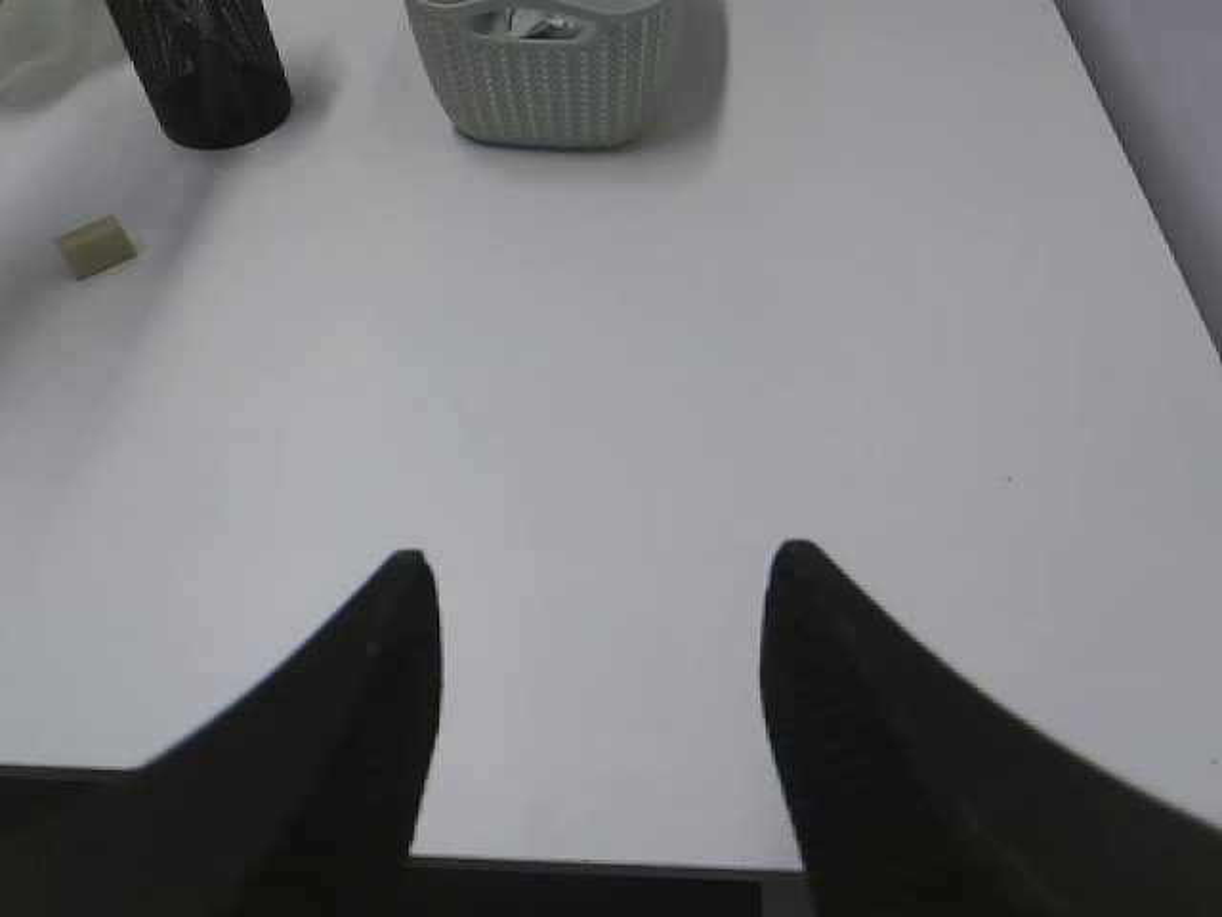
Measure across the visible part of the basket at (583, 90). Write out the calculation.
Real size ~ 12.8 cm
Edges: (428, 74), (667, 74)
Size in the image = 667 - 428 = 239 px
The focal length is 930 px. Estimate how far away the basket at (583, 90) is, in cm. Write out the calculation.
Distance from the camera = focal length * real size / size in the image = 930 * 12.8 / 239 = 49.8 cm
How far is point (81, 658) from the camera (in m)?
0.346
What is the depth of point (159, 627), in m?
0.353
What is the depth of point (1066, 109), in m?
0.541
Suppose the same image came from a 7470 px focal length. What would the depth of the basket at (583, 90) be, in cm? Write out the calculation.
Distance from the camera = focal length * real size / size in the image = 7470 * 12.8 / 239 = 400.1 cm
